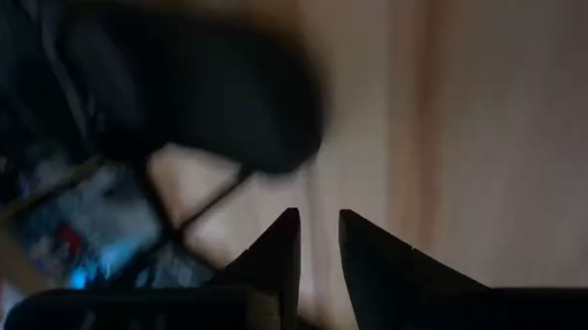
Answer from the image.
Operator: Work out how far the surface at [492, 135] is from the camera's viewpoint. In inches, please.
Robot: The depth is 4.8 in.
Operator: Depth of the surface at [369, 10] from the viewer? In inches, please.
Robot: Roughly 5.0 in.
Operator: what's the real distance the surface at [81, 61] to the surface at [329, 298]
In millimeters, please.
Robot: I get 240 mm.
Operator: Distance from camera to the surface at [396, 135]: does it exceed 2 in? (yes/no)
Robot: yes
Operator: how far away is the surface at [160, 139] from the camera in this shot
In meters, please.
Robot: Its depth is about 0.208 m.
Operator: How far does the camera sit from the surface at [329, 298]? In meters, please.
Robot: Around 0.258 m.
